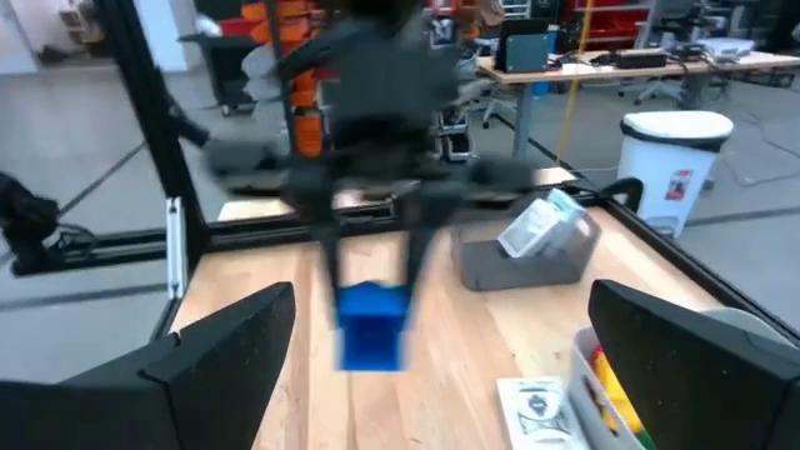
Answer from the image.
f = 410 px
fingertip aim correction toward the brick at (371,325) = 1.0 in to the left and 2.3 in down
forward distance from fingertips along the tool axis to the brick at (371,325) = 2.9 in
